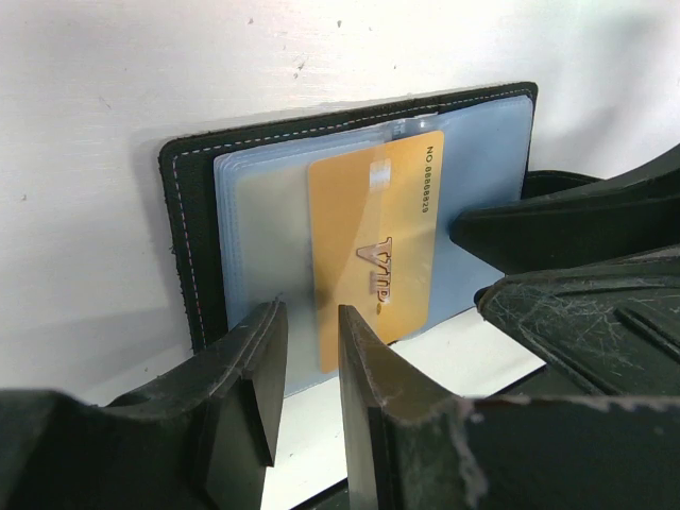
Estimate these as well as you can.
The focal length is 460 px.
At what distance from the camera does the gold credit card at column 375, row 244 appear? Answer: 7 in
Let me check the distance from the spot at pixel column 18, row 194 to the gold credit card at column 375, row 244. Answer: 4 in
What's the z-distance of the spot at pixel column 208, row 28 from the camera? Answer: 4 in
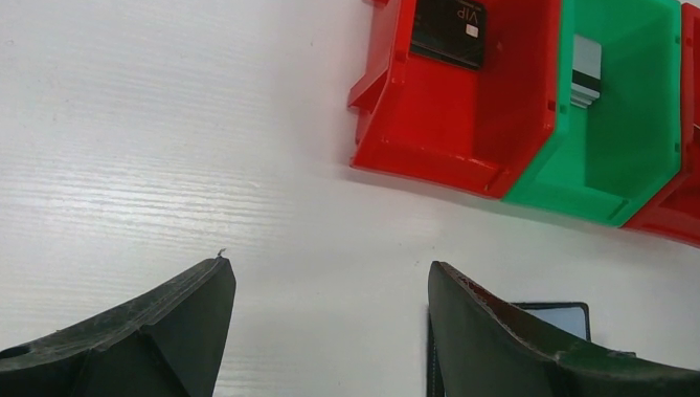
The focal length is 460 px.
At what distance from the camera does the table at column 103, row 118 appear? Answer: 11 in
Let me check the distance from the spot at pixel column 366, row 182 to the table at column 103, row 118. Answer: 7 in
What's the z-distance of the spot at pixel column 435, row 207 from the camera? Answer: 14 in
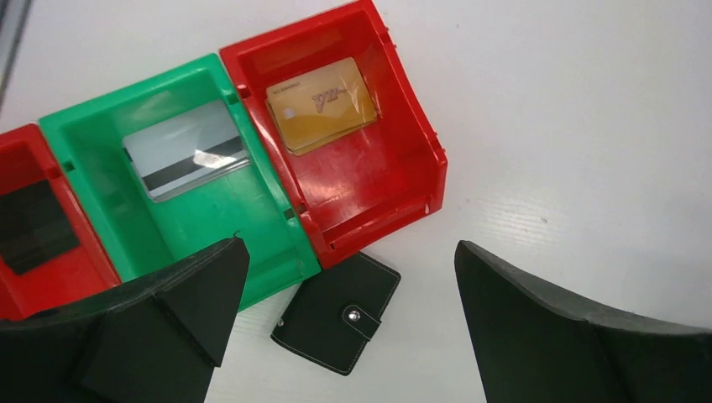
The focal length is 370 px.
At what distance from the camera does the green bin at column 210, row 210 appear? Answer: 13 in
Let me check the distance from the green bin at column 210, row 210 to the spot at pixel column 573, row 86. Answer: 16 in
What's the z-distance of the spot at pixel column 437, row 103 from the camera? Answer: 14 in
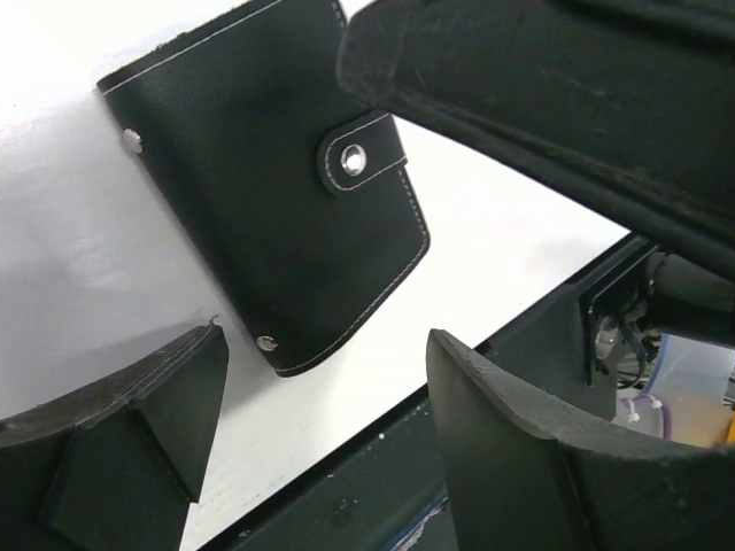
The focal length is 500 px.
At what distance from the camera does the holder at column 265, row 195 appear? Answer: 6 in
Let me check the distance from the holder at column 265, row 195 to the spot at pixel column 716, row 440. Answer: 28 in
What's the z-distance of the spot at pixel column 294, row 452 from the camera? Answer: 8 in
